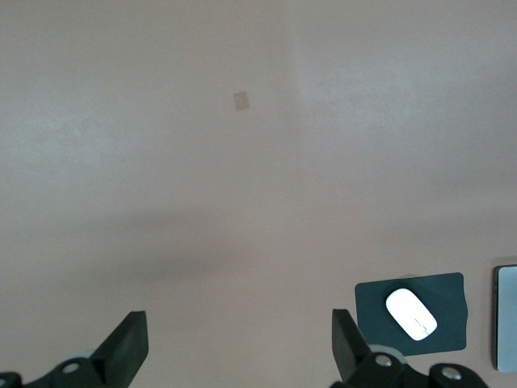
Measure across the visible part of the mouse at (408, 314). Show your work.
Physical size ≈ 5.8 cm
Edge pixels: (398, 324), (422, 303)
Size in pixels = √((422 - 398)² + (324 - 303)²) = 32 px
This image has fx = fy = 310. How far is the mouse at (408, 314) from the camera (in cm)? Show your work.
Depth = focal length × physical size / size in pixels = 310 × 5.8 / 32 = 56.2 cm
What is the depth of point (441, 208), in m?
0.56
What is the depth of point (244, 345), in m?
0.61
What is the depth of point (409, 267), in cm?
58.2
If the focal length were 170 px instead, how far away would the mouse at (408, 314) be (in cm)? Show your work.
Depth = focal length × physical size / size in pixels = 170 × 5.8 / 32 = 30.8 cm
